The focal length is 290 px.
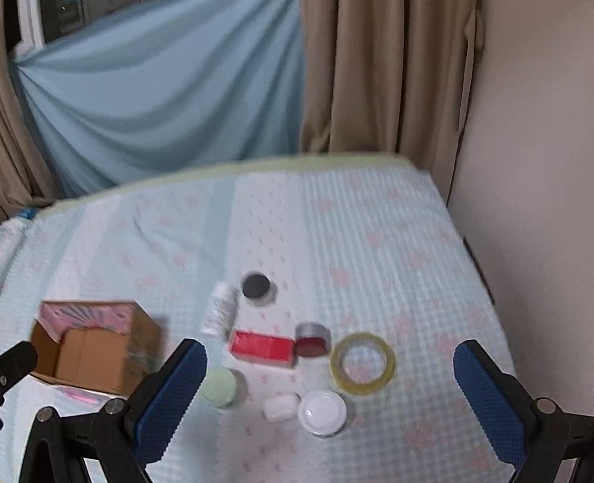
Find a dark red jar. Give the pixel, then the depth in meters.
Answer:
(312, 339), 0.446 meters

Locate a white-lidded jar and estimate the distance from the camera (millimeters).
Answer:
[322, 412], 393 millimeters

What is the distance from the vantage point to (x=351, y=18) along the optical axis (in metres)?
0.544

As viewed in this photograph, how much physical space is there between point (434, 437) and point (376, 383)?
0.136 meters

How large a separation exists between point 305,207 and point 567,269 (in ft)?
1.974

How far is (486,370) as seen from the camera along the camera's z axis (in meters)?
0.074

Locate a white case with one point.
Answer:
[282, 406]

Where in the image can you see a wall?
[590,171]

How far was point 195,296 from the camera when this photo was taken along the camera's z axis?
569 millimetres

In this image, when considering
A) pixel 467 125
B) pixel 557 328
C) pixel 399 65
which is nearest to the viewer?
pixel 557 328

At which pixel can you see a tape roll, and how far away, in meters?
(362, 364), 0.445 meters

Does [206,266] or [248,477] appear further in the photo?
[206,266]

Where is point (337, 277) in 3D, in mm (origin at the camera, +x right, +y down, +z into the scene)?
(78, 71, 563)

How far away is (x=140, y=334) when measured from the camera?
1.372 feet

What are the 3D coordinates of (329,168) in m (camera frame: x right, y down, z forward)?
(0.087, -0.201, 0.785)

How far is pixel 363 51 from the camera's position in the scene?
61.9cm

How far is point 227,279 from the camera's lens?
58.8 centimetres

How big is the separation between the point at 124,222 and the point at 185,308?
1.284ft

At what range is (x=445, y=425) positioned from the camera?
0.351m

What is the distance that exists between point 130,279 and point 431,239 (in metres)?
0.704

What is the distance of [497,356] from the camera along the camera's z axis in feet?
1.331

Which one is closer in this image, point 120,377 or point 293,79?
point 120,377
